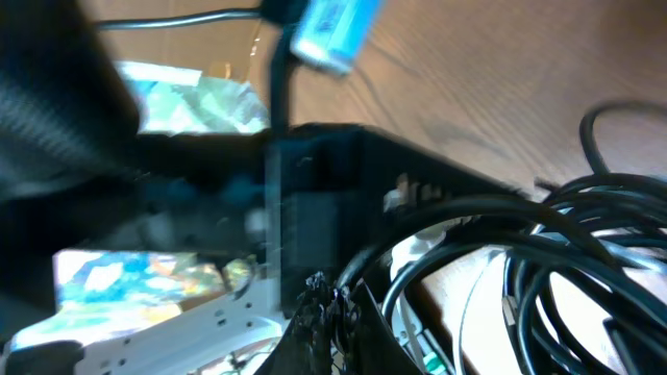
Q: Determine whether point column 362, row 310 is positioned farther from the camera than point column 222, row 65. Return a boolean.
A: false
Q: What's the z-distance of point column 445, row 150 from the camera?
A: 39.1 centimeters
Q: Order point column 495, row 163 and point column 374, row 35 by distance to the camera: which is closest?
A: point column 495, row 163
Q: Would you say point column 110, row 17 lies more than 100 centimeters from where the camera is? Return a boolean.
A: false
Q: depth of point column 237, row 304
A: 34.9 centimeters
